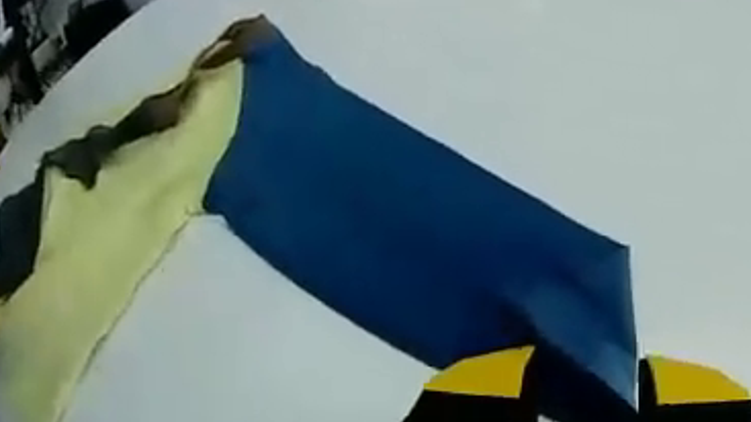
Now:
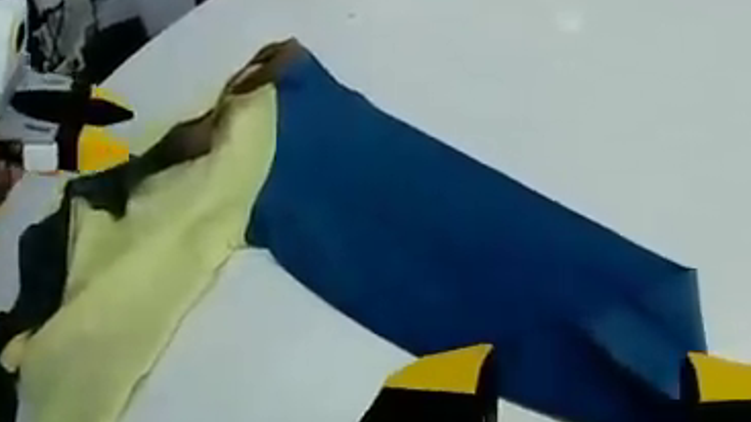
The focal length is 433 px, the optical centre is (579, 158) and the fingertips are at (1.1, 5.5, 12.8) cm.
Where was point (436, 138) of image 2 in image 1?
[393, 114]
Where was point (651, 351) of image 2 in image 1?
[584, 331]
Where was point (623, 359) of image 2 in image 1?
[555, 339]
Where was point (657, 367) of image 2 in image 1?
[590, 348]
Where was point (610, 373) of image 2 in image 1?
[544, 352]
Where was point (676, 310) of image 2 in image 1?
[608, 287]
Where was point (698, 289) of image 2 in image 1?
[630, 266]
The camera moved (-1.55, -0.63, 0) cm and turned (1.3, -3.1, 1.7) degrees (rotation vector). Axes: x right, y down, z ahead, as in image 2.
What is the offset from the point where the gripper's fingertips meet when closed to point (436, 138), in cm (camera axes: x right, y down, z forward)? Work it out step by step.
Same point in image 1: (393, 114)
Lens distortion: too large to triangulate
Depth by eye ~ 27.7 cm
Right of the camera ~ -9.5 cm
Down from the camera ~ -1.4 cm
From the fingertips = (right, down, depth) - fingertips = (-9.5, -1.4, 27.7) - (1.1, 5.5, 12.8) = (-10.6, -6.9, 14.9) cm
Would the fingertips close on that exact spot? no
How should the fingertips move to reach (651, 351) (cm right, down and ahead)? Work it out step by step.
Same point in image 1: (584, 331)
Lens distortion: too large to triangulate
Depth by eye ~ 16.9 cm
Right of the camera ~ 3.1 cm
Down from the camera ~ 8.2 cm
From the fingertips = (right, down, depth) - fingertips = (3.1, 8.2, 16.9) - (1.1, 5.5, 12.8) = (2.0, 2.7, 4.1) cm
Would the fingertips close on that exact spot? no
